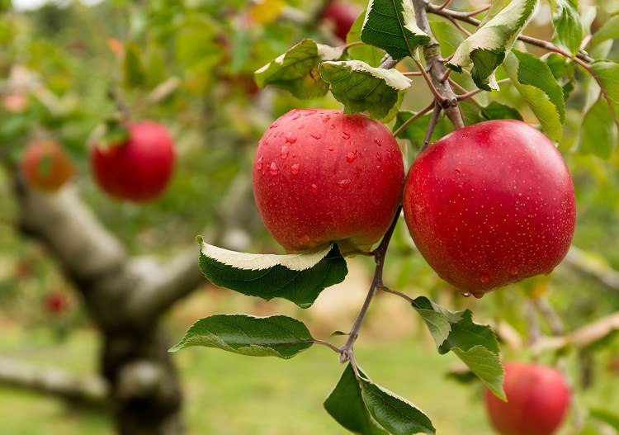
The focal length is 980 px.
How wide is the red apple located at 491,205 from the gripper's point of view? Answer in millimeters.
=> roughly 78 millimeters
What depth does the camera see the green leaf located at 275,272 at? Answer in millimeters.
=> Close to 471 millimeters.
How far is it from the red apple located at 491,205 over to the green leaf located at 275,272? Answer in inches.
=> Straight line: 4.2 inches.
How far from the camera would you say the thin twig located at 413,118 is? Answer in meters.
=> The camera is 0.510 meters from the thin twig located at 413,118.
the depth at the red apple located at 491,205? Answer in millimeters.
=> 450 millimeters from the camera.
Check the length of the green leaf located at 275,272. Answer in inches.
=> I'd put the green leaf located at 275,272 at 2.7 inches.
